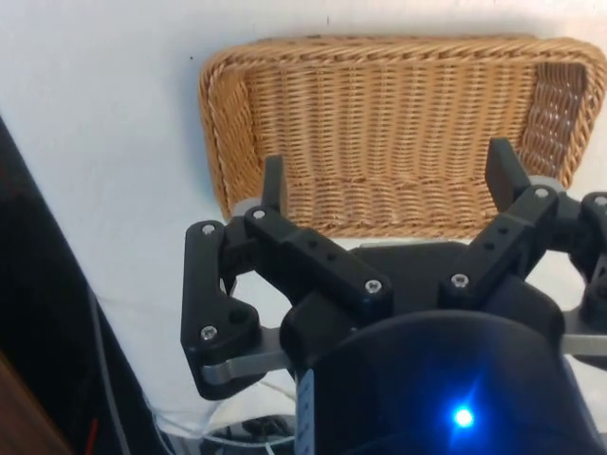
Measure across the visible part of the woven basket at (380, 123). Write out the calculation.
Real size ≈ 29.5 cm
Edge pixels: (207, 138), (588, 136)
Size in the image = √((588 − 207)² + (138 − 136)²) = 381 px
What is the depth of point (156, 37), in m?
0.457
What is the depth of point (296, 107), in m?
0.486
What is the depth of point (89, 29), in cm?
45.2
